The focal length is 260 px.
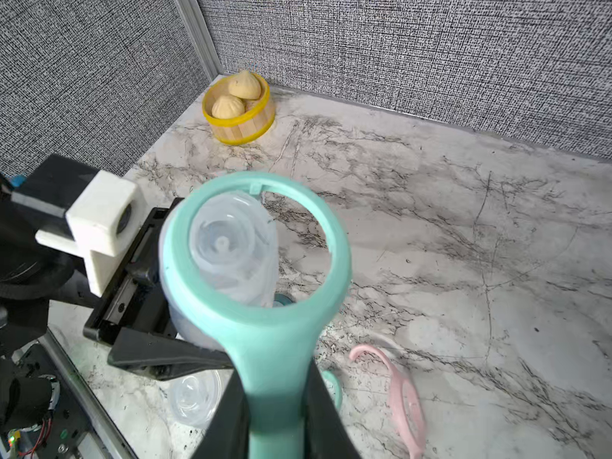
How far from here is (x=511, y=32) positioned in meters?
0.388

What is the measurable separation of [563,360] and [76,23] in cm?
96.4

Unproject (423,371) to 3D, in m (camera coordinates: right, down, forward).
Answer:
(0.149, 0.171, 0.357)

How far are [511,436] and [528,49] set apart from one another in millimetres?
461

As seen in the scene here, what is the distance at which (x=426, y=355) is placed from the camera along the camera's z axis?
14.36 inches

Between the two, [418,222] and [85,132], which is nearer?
[418,222]

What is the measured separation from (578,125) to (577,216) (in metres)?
0.125

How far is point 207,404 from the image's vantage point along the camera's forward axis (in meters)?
0.239

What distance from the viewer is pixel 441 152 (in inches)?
20.18

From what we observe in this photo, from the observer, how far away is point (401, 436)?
1.072 ft

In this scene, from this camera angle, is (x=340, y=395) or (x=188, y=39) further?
(x=188, y=39)

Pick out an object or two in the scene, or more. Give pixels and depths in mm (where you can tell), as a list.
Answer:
- mint looped plastic handle [263, 337]
- grey walls [435, 59]: 458 mm
- white marble-look tabletop [474, 258]: 418 mm

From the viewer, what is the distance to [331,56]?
558 millimetres

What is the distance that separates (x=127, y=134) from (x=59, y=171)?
668mm

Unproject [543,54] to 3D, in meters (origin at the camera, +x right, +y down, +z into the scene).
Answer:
(0.323, -0.225, 0.388)

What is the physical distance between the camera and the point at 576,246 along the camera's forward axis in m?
0.411

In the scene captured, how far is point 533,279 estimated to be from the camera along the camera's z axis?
396 mm

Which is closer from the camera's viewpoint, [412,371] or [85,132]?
[412,371]
